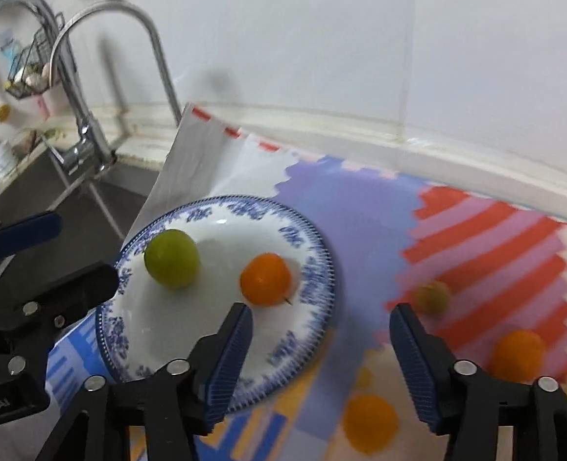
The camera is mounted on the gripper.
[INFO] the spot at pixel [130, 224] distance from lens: 36.8 cm
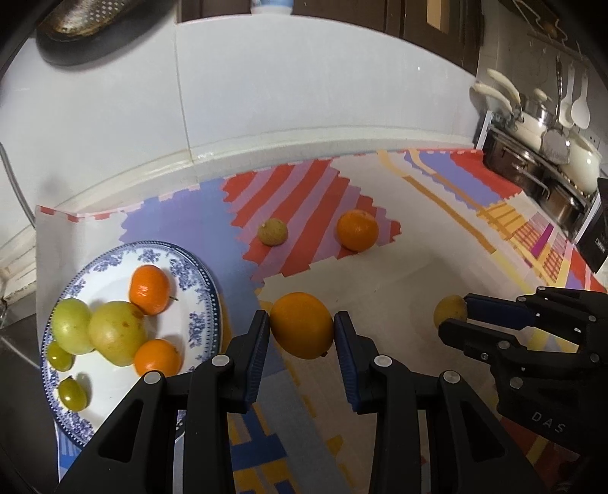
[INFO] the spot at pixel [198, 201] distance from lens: 28.1 cm
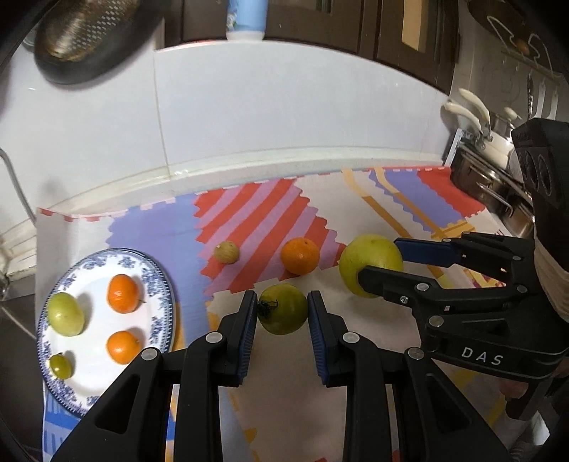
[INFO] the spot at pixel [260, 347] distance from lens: 18.2 cm
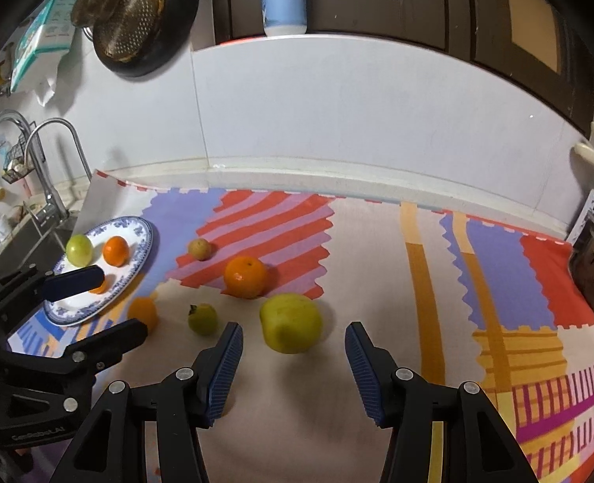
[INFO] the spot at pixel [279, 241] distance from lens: 29.8 cm
